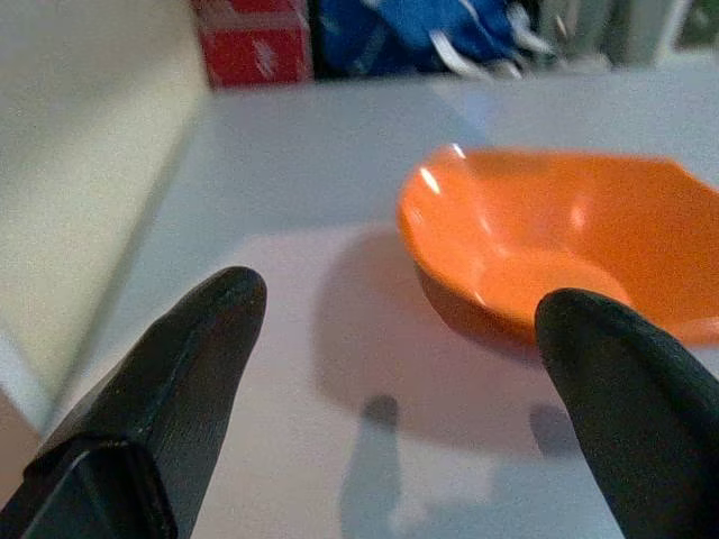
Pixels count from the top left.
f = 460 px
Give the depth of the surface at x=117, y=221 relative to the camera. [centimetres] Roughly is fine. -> It's 33cm away.
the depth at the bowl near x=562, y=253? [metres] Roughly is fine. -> Roughly 0.30m.
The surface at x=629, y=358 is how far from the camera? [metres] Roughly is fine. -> Roughly 0.07m from the viewpoint.
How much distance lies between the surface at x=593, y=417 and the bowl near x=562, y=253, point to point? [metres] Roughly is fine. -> It comes to 0.24m.
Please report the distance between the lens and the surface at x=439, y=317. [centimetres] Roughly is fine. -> Somewhere near 28cm.
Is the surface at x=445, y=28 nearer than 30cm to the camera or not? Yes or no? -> no
